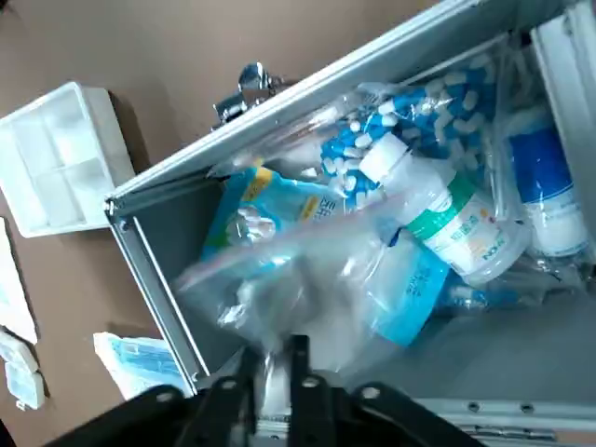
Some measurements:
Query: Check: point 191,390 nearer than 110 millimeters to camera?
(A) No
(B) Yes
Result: A
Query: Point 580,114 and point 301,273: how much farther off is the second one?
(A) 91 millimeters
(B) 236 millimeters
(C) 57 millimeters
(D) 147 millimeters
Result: A
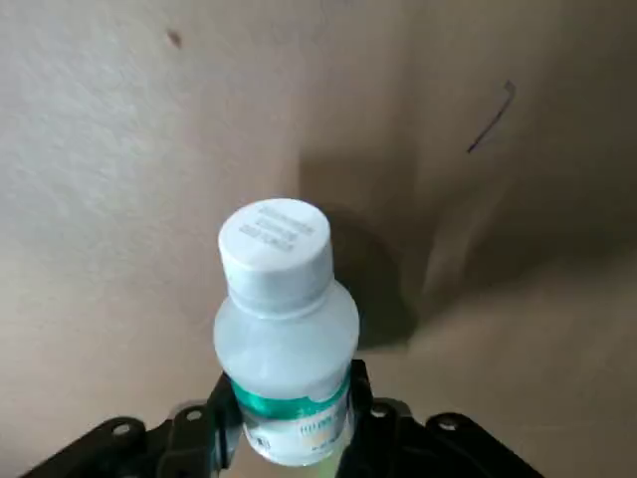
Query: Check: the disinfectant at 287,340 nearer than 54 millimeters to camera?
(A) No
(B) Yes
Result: A
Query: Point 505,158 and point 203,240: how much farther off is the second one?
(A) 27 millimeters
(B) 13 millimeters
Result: A
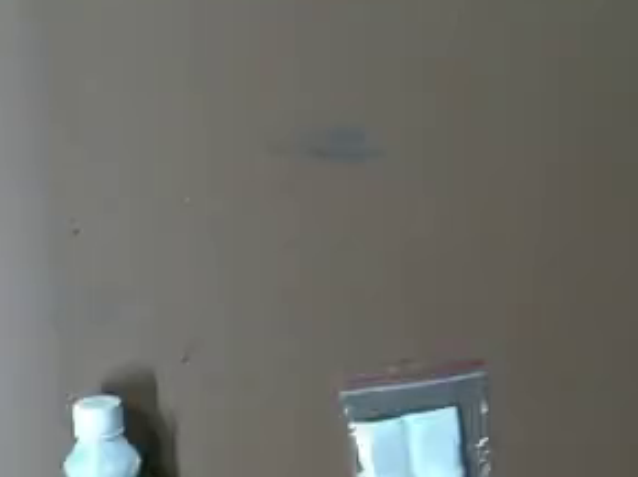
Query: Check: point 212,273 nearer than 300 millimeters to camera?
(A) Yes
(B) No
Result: B
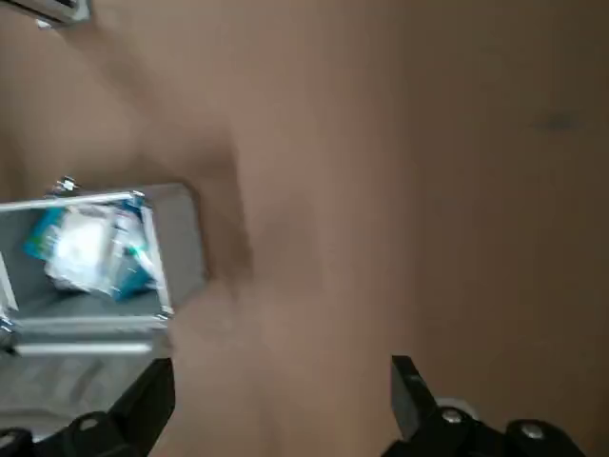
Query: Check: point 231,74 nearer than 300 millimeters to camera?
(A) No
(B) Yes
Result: A
